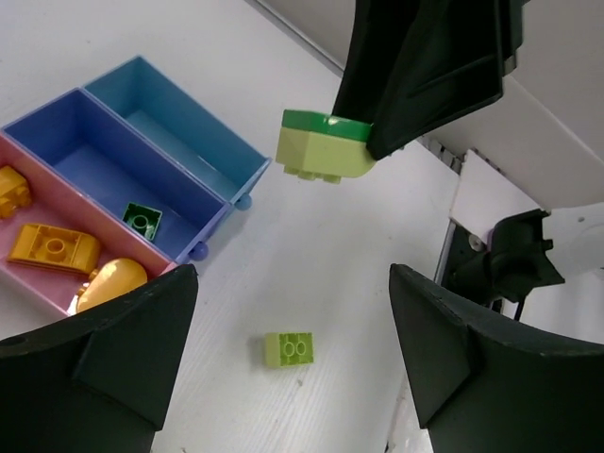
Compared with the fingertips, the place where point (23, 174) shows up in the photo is higher.
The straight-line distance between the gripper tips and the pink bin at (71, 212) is 10 inches.
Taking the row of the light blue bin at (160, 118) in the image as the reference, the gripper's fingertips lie below it.
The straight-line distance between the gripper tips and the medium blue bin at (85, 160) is 12 inches.
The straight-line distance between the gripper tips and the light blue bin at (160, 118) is 13 inches.
